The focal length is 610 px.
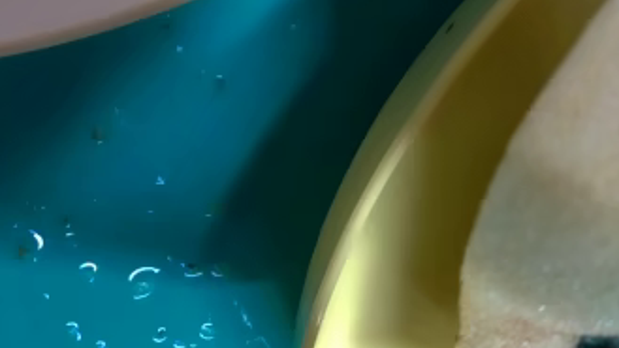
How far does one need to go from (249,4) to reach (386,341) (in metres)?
0.062

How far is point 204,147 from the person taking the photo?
0.092 meters

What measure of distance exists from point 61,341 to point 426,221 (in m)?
0.065

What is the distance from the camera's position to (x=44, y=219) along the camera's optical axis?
0.090 metres

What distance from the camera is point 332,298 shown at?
0.333 feet

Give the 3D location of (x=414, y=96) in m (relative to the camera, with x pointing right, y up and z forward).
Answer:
(0.016, 0.012, 0.096)

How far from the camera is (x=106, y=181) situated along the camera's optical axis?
89 millimetres

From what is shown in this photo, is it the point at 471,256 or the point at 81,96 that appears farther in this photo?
the point at 471,256

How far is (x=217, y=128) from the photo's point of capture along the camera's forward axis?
91 mm

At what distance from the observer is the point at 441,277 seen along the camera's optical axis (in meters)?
0.110

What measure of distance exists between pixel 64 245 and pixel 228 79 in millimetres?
36

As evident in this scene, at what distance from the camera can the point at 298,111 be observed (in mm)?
94

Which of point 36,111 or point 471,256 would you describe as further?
point 471,256

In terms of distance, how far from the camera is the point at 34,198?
0.287 ft

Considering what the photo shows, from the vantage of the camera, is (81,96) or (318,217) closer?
(81,96)

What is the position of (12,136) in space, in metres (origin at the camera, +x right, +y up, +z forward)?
(-0.041, 0.005, 0.082)

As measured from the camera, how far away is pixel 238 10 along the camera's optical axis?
0.272 feet

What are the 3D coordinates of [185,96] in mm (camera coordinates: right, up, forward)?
(-18, 11, 87)

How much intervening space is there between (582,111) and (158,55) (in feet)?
0.219

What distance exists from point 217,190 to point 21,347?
43mm
